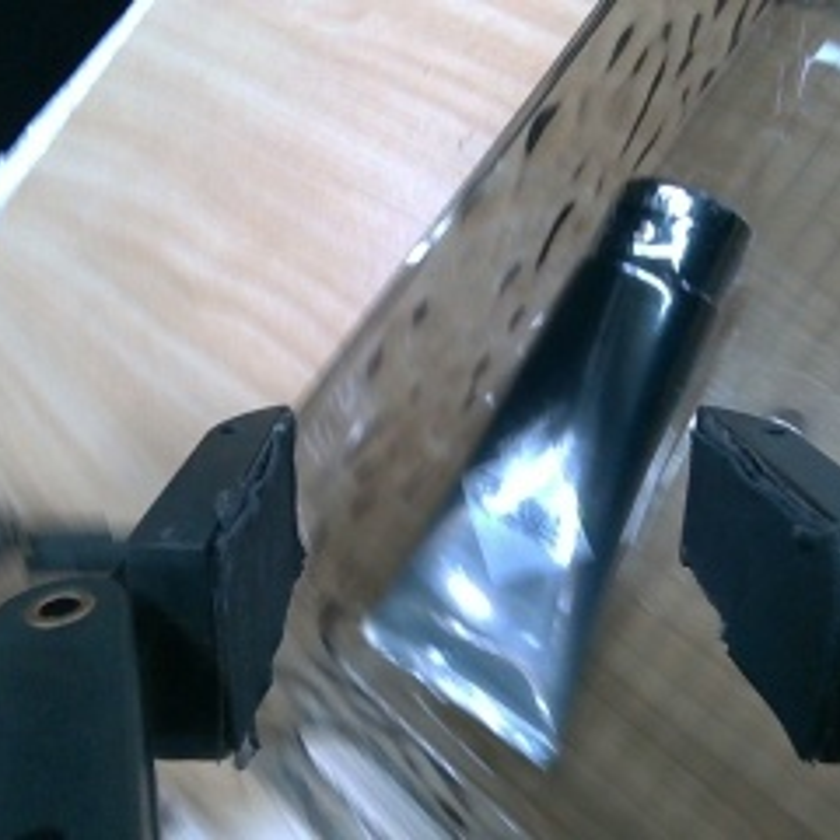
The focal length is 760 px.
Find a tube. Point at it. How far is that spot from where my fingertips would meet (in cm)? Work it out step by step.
Where the fingertips would meet: pixel (485, 463), depth ≈ 11.2 cm
Tube: pixel (484, 610), depth ≈ 19.9 cm
Forward = object depth - fingertip depth = 19.9 - 11.2 = 8.7 cm
Right of the fingertips ≈ 0.7 cm
Down from the fingertips ≈ 4.4 cm
Total distance = √(forward² + right² + down²) = √(8.7² + 0.7² + 4.4²) = 9.8 cm
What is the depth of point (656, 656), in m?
0.197
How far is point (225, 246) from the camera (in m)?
0.284
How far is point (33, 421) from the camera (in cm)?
29.4
